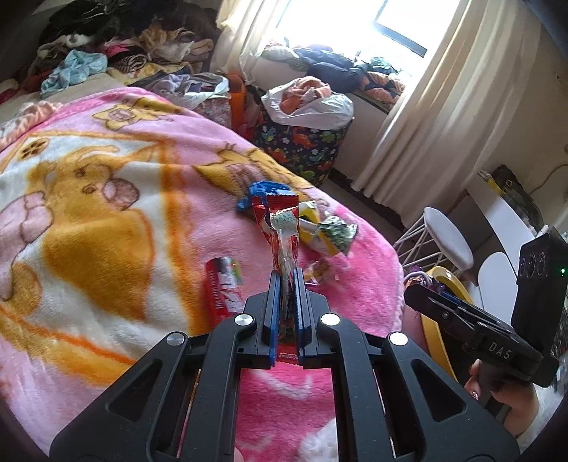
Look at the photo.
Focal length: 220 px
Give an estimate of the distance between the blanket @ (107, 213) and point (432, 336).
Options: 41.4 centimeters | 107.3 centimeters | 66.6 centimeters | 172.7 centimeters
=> 41.4 centimeters
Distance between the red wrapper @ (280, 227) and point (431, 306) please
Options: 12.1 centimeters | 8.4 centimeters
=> 12.1 centimeters
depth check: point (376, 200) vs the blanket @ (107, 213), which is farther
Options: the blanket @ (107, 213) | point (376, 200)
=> point (376, 200)
